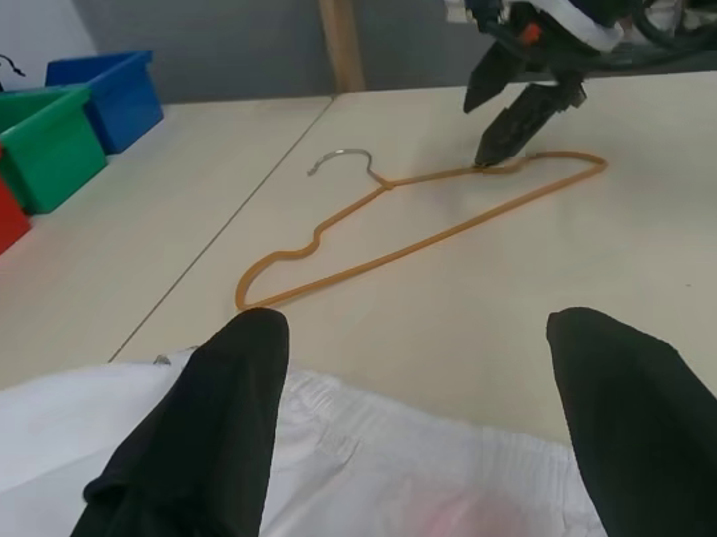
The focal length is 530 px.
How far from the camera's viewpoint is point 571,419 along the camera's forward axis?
0.295ft

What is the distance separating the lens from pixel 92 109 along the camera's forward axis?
544mm

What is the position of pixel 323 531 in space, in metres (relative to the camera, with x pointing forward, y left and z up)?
(0.187, 0.012, -0.095)

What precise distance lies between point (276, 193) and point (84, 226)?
169 millimetres

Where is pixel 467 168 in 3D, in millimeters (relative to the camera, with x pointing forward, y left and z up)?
(408, -85, 78)

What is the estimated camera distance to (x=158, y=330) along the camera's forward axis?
321mm

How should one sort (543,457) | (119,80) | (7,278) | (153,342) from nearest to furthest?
(543,457), (153,342), (7,278), (119,80)

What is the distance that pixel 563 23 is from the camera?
0.282 metres

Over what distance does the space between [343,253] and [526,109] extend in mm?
158

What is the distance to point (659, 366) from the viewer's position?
0.070 m

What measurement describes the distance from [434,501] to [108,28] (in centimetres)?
80.3

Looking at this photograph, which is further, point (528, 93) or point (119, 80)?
point (119, 80)

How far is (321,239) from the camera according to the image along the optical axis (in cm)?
36.9

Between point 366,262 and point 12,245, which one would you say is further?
point 12,245

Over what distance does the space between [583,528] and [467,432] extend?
0.055 m

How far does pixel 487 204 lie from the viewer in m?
0.367

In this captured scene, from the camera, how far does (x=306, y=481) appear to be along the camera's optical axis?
0.659 ft

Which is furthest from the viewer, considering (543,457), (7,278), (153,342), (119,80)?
(119,80)

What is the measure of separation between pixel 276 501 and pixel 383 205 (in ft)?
0.795

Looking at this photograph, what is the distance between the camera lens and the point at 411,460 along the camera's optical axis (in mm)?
207

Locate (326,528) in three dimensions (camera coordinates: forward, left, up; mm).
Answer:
(187, 12, -95)

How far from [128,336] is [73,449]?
12.6cm

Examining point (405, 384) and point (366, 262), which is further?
point (366, 262)
